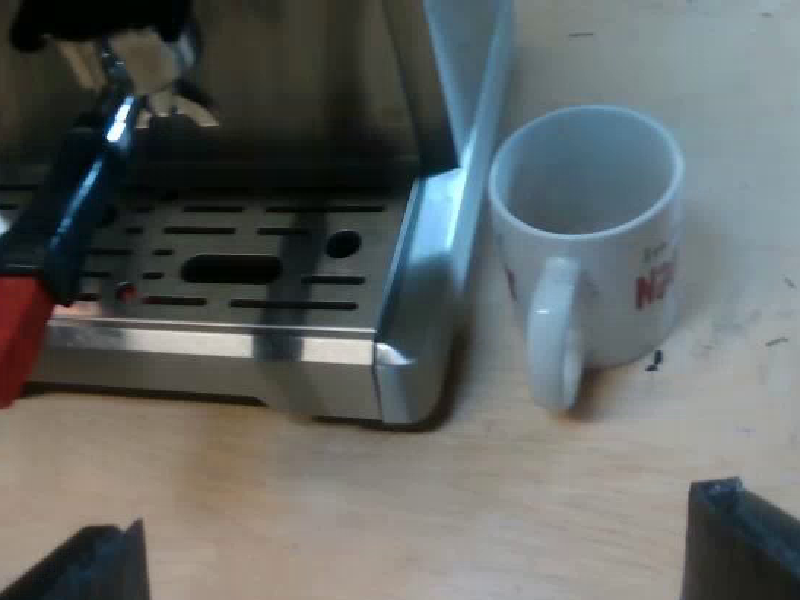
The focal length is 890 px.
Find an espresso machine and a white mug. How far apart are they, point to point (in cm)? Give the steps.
Espresso machine: pixel (263, 212), depth ≈ 46.8 cm
White mug: pixel (589, 178), depth ≈ 42.6 cm
Gap in the image plane ≈ 16.1 cm
Depth gap = 46.8 − 42.6 = 4.2 cm
Total distance = √(gap in the image plane² + depth gap²) = √(16.1² + 4.2²) = 16.6 cm
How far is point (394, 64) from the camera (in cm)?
42.1
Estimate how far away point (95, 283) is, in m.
0.466
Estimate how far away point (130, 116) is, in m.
0.370
